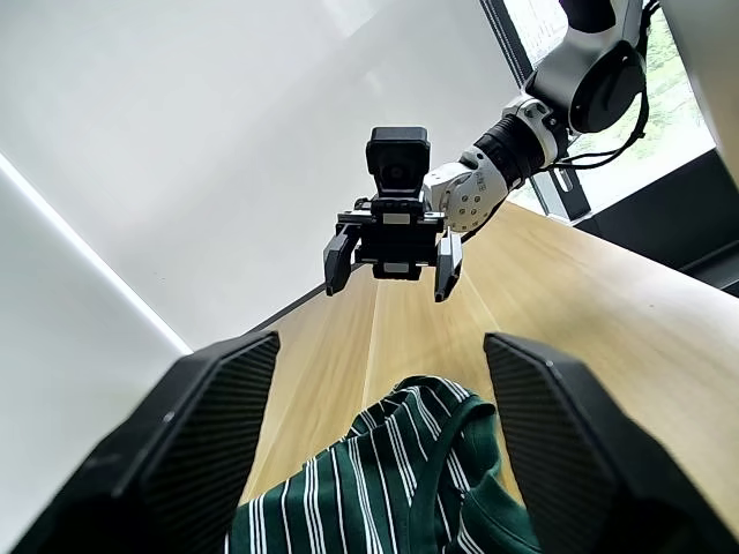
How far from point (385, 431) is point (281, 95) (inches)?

About 31.3 inches

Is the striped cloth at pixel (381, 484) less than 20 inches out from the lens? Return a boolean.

True

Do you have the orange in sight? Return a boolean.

False

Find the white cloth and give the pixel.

Not in this picture

